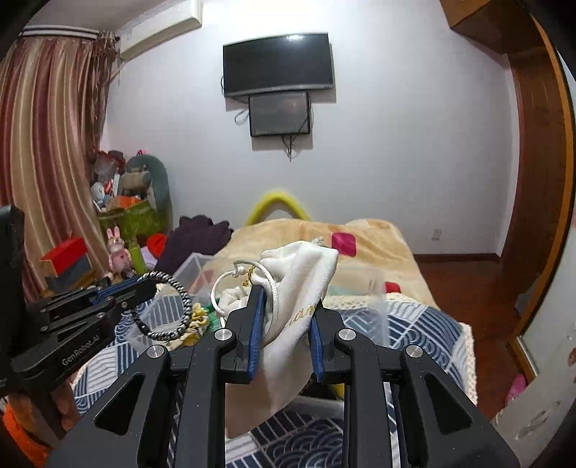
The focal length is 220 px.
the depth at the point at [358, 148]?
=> It's about 1.34 m away.
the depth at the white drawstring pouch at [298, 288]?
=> It's about 0.11 m away.
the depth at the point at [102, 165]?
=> It's about 1.39 m away.
